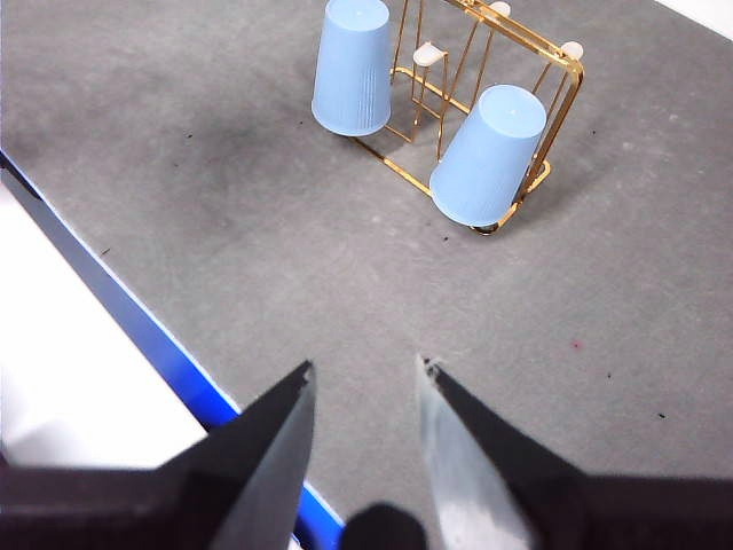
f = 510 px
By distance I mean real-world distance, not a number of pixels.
The point at 25,62 lies at a distance from the point at 449,52 of about 50 centimetres.
Of the point at 25,62 and the point at 574,386, the shallower in depth is the point at 574,386.
Out of the point at 30,53 and the point at 190,289, closest to the camera is the point at 190,289.
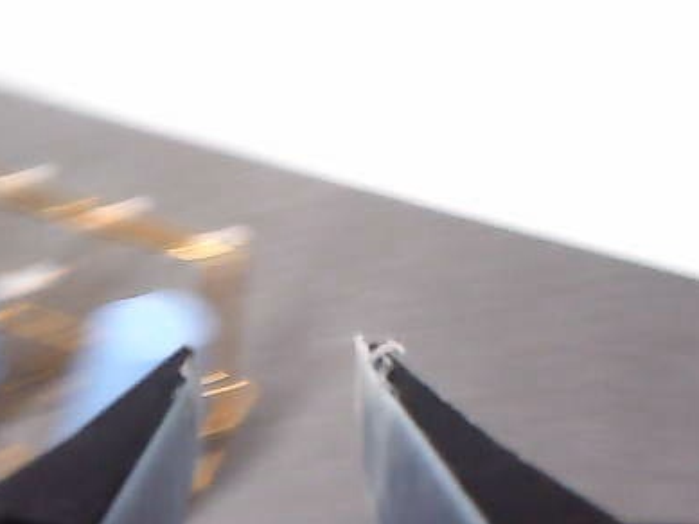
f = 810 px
The rack seen at 90,221 lies at a distance from the point at 644,392 of about 47 centimetres.
Of the point at 507,8 and the rack seen at 90,221, the shallower in depth is the rack seen at 90,221.
Out of the point at 460,436 and the point at 36,325, closest to the camera is the point at 460,436.
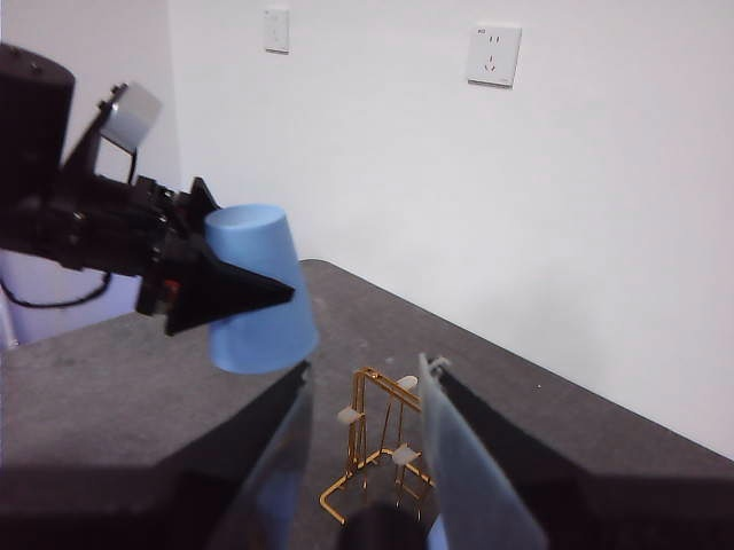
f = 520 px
The cup seen at 266,337 lies at a distance from the rack seen at 379,447 of about 42 centimetres.
Of the cup seen at 266,337 and the rack seen at 379,447, the shallower in depth is the cup.
Out of the point at 619,273 and the point at 158,450, closest to the camera is the point at 158,450.
